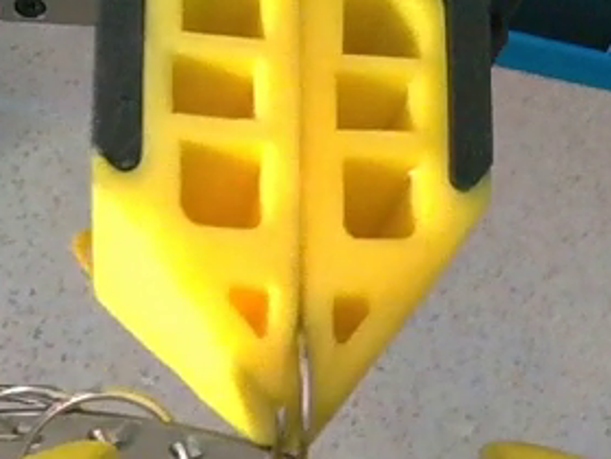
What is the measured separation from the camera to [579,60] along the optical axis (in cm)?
73.5

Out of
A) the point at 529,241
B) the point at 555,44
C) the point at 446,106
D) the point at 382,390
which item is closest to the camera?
the point at 446,106

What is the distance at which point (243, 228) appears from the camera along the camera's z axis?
0.357 ft

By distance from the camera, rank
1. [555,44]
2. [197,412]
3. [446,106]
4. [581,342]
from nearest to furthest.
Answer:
[446,106]
[197,412]
[581,342]
[555,44]

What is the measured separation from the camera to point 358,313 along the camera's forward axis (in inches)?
4.16

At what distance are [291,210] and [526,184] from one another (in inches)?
19.83

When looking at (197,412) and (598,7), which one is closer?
(197,412)

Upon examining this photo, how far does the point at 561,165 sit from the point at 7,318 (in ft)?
1.297

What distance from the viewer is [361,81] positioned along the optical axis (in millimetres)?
108

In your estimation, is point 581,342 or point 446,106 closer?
point 446,106

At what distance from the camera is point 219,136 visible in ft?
0.334

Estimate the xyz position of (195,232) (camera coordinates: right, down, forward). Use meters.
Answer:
(-0.013, 0.000, 0.100)

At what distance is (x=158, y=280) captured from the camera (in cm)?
10.1

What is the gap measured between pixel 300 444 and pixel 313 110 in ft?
0.132

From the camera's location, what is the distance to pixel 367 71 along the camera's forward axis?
107mm

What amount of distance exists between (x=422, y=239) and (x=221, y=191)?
25 millimetres

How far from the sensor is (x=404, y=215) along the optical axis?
0.110m

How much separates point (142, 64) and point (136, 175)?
14 mm

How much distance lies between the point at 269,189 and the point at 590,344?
0.431 metres

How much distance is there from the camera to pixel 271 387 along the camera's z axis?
0.101m

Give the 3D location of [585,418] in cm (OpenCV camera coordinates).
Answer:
(14.6, 9.7, 45.5)

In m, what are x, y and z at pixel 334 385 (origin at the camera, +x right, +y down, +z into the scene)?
(0.003, 0.018, 0.103)

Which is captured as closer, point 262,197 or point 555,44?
point 262,197
